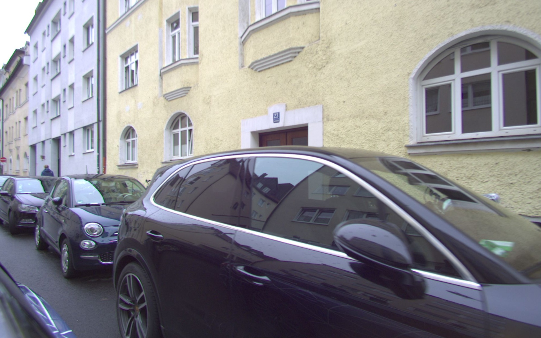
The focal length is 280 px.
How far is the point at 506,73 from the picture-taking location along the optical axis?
13.8ft

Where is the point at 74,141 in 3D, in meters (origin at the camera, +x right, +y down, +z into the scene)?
(-11.27, -1.50, 16.49)

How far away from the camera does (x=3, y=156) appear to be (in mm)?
35433

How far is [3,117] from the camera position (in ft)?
117

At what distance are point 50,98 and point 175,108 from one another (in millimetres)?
16764

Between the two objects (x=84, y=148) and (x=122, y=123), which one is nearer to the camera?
(x=122, y=123)

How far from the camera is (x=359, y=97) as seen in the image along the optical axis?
17.7ft

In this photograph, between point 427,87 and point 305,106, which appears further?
point 305,106

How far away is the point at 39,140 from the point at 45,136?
1933 mm

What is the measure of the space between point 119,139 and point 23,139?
2228 centimetres

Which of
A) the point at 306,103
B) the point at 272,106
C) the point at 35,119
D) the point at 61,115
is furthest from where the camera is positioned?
the point at 35,119

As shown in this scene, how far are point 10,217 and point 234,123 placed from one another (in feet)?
20.9

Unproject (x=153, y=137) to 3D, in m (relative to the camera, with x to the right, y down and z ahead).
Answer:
(-4.20, -1.11, 10.51)

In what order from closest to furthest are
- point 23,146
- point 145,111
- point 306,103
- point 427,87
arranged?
point 427,87 < point 306,103 < point 145,111 < point 23,146

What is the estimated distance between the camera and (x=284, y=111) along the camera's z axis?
648 centimetres

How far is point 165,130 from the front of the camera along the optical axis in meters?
10.1

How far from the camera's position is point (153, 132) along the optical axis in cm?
1055

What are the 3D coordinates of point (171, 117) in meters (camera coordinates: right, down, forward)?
(-3.33, -1.71, 9.85)

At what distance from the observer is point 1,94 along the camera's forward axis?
111 ft

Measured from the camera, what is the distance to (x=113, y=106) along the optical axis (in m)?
13.1

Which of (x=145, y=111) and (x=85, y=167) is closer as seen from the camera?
(x=145, y=111)

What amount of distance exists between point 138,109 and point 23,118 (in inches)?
966

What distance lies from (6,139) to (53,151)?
22744mm
